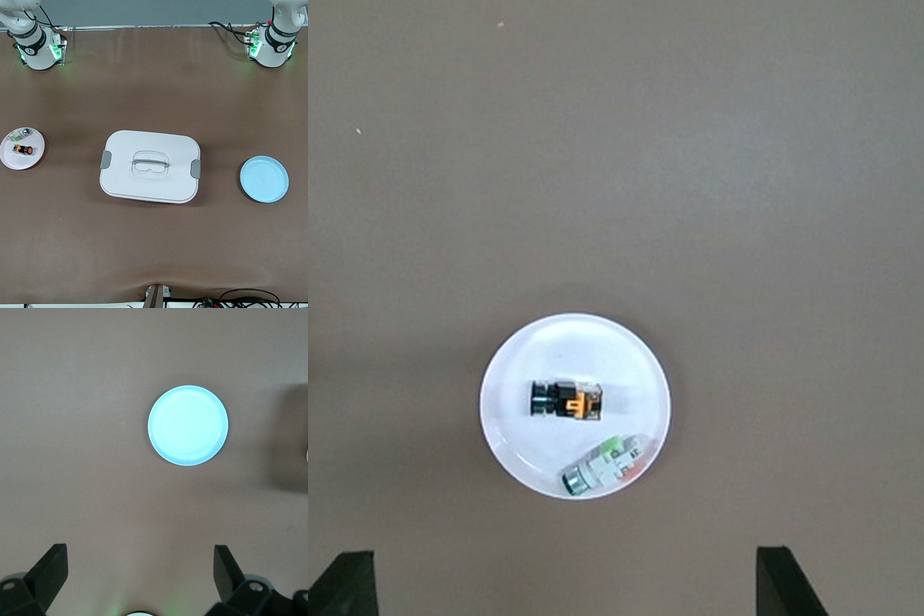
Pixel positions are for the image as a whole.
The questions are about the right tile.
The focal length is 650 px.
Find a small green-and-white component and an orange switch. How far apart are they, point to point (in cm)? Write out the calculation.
Small green-and-white component: pixel (606, 464), depth: about 61.5 cm
Orange switch: pixel (569, 401), depth: about 62.5 cm
Difference in the image plane: about 6.9 cm
Depth difference = 62.5 - 61.5 = 1.0 cm
Total distance = sqrt(difference in the image plane^2 + depth difference^2) = sqrt(6.9^2 + 1.0^2) = 7.0 cm
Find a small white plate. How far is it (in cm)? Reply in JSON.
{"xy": [619, 360], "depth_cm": 63.6}
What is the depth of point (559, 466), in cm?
65.0
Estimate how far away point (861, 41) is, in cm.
59.3
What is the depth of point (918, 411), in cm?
63.7
